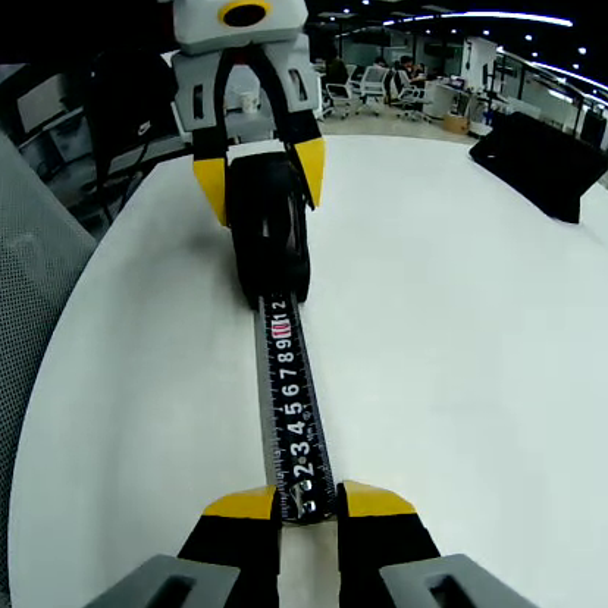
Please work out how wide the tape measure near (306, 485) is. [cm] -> 2.2
